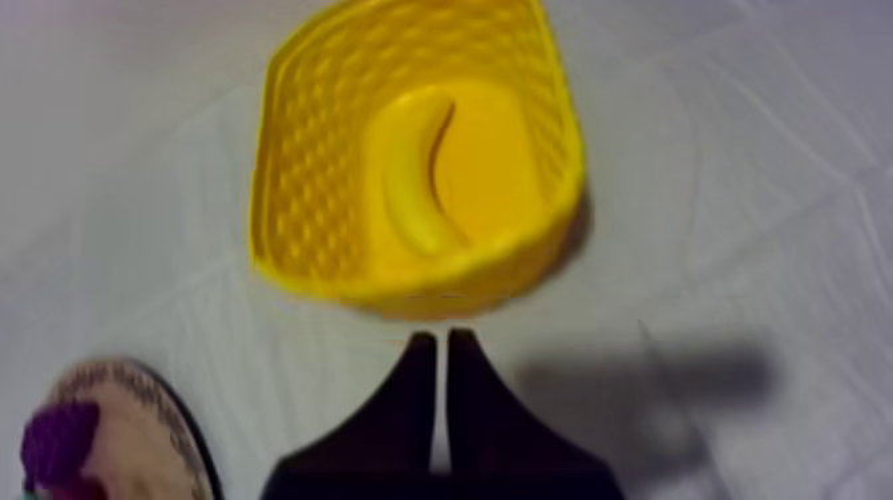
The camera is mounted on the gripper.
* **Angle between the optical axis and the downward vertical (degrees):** 28
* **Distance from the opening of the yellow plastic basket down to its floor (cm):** 10.7
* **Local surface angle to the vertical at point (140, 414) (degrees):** 80
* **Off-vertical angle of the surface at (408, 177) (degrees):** 84
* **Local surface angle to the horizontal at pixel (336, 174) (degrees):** 72
